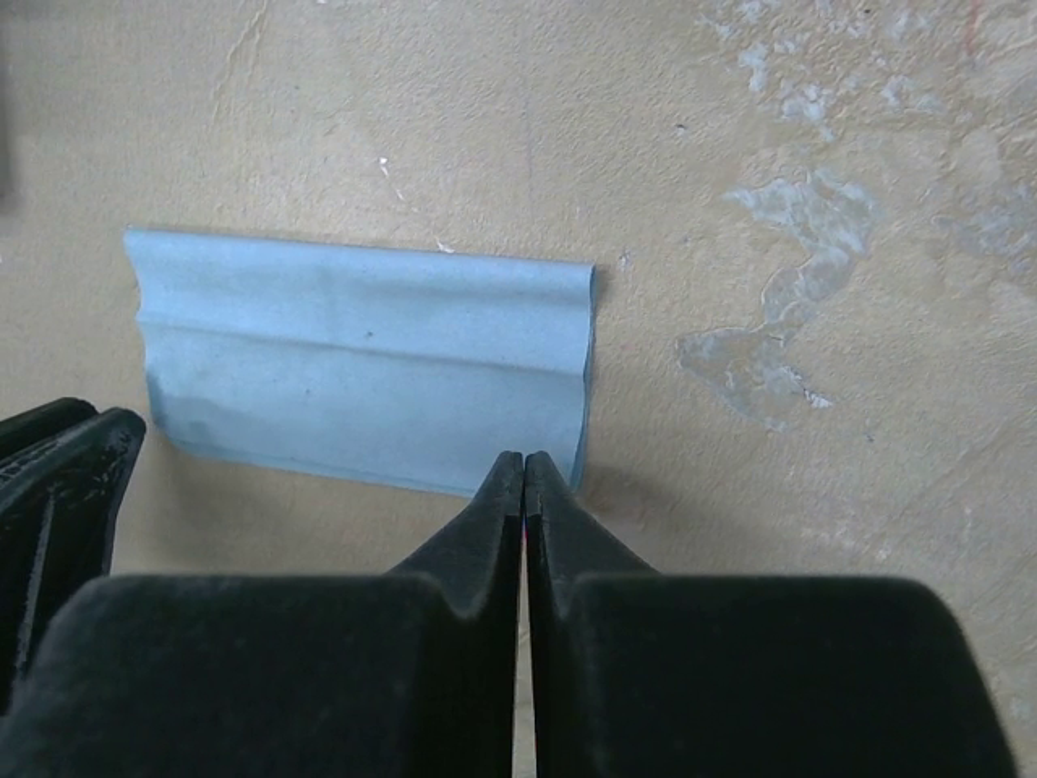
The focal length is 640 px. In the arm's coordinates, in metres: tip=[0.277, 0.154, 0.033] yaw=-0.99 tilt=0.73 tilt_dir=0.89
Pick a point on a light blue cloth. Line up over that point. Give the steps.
Light blue cloth: at (379, 365)
Where the gripper would land: (546, 440)
Offset right in the image: about -0.048 m
Offset up in the image: about 0.018 m
Image right, in the arm's axes = (cos(yaw), sin(yaw)) = (cos(-0.99), sin(-0.99)) = (0.549, -0.836)
Image up, in the arm's axes = (-sin(yaw), cos(yaw)) = (0.836, 0.549)
Move = offset right * image right + offset up * image up = -0.048 * (0.549, -0.836) + 0.018 * (0.836, 0.549) = (-0.011, 0.050) m
Goal = tip + move = (0.277, 0.154) + (-0.011, 0.050) = (0.266, 0.204) m
Length of the move = sqrt((-0.011)^2 + 0.050^2) = 0.051 m
Already lined up (within 0.02 m)? 0.051 >= 0.02, so no
